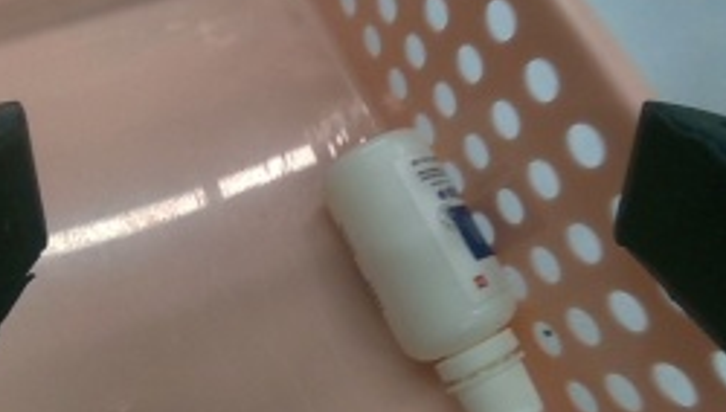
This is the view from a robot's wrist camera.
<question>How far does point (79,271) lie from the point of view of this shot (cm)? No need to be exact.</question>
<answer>About 16 cm</answer>
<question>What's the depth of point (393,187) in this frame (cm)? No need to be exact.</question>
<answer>About 15 cm</answer>
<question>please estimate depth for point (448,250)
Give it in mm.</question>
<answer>About 149 mm</answer>
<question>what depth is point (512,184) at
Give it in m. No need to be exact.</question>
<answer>About 0.15 m</answer>
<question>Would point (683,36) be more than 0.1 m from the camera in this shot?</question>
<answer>Yep</answer>
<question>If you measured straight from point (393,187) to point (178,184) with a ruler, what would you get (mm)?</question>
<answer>About 61 mm</answer>
